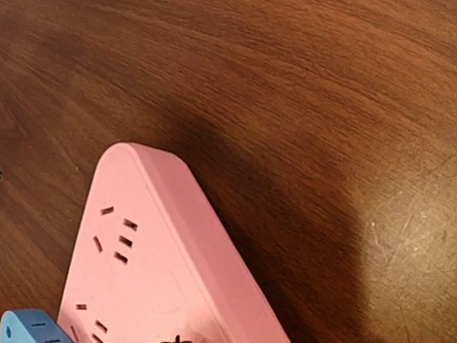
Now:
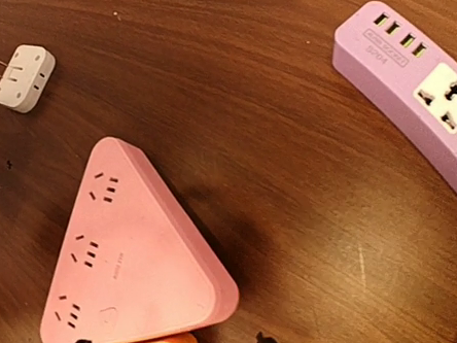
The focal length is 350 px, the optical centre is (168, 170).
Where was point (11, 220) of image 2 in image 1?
[4, 250]
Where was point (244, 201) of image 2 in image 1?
[338, 269]
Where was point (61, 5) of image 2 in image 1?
out of view
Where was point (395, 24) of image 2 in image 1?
out of view
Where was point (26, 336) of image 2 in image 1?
out of view
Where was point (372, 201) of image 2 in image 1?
out of view
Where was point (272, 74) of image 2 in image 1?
[385, 42]
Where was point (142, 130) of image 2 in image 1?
[170, 132]
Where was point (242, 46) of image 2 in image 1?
out of view
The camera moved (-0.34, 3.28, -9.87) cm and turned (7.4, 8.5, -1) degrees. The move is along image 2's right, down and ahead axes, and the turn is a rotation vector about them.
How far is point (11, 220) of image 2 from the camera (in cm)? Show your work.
Same point in image 1: (4, 250)
Lens distortion: too large to triangulate
Depth by eye ≈ 28.4 cm
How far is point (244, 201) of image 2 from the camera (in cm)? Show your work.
Same point in image 1: (338, 269)
Lens distortion: too large to triangulate
Depth by eye ≈ 21.5 cm
